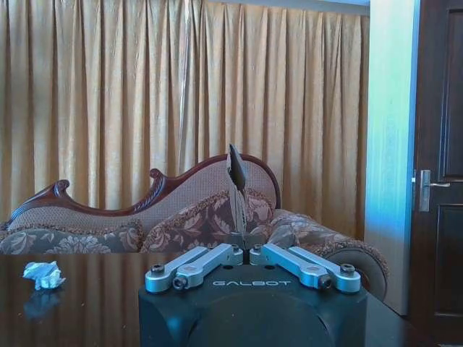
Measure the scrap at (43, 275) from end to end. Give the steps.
True size ≈ 4.2 cm
Endpoints: (43, 263), (44, 289)
Size in pixels = √((44 - 43)² + (289 - 263)²) = 26 px
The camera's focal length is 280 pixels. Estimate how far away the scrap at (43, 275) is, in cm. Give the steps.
Distance = focal length · true size / size in pixels = 280 · 4.2 / 26 = 45.2 cm
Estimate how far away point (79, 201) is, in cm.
222.2
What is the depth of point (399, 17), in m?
1.792
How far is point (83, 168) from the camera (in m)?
2.253
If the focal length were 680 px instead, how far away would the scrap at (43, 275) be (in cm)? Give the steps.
Distance = focal length · true size / size in pixels = 680 · 4.2 / 26 = 109.8 cm
